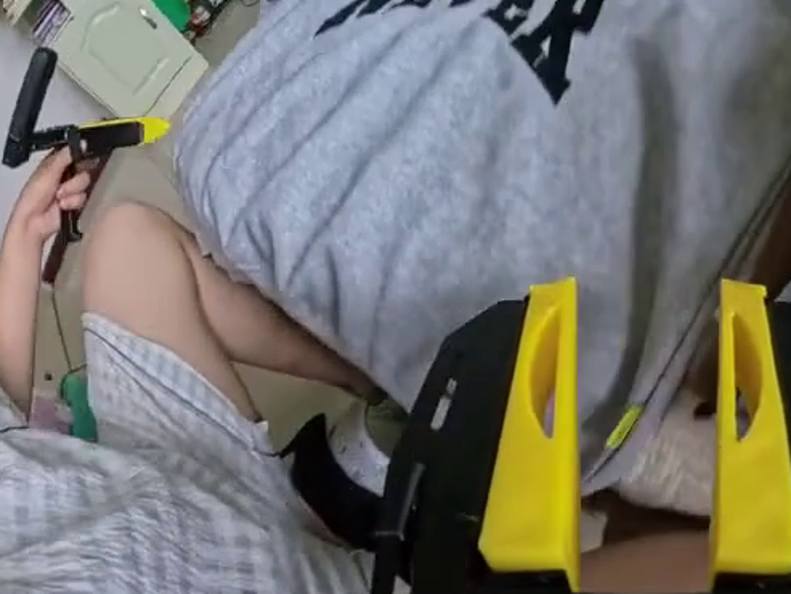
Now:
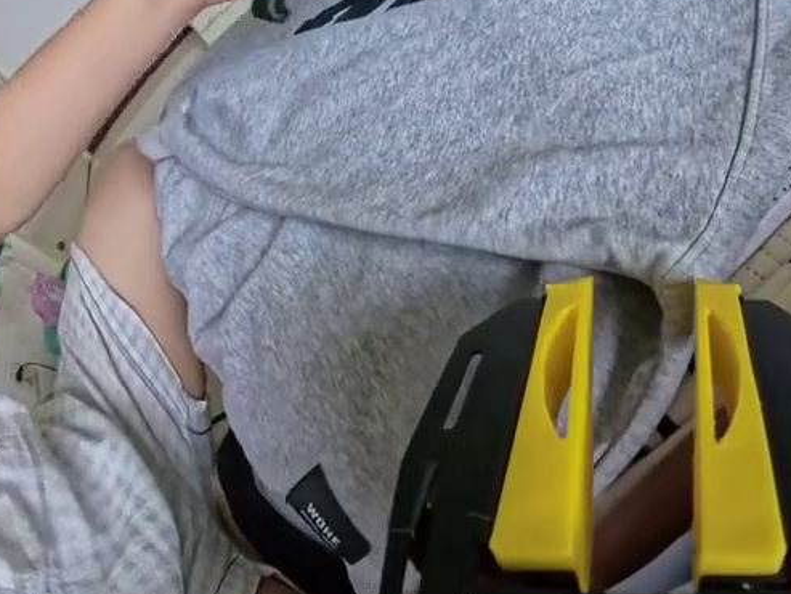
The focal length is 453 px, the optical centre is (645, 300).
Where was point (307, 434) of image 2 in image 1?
[495, 284]
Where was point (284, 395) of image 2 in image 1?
[457, 265]
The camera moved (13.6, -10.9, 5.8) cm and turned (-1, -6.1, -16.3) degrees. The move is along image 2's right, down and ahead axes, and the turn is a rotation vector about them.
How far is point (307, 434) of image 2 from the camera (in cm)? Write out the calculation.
In image 1: (495, 284)
Lens distortion: too large to triangulate
Estimated depth ≈ 20.6 cm
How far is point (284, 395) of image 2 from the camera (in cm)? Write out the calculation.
In image 1: (457, 265)
Lens distortion: too large to triangulate
Estimated depth ≈ 21.3 cm
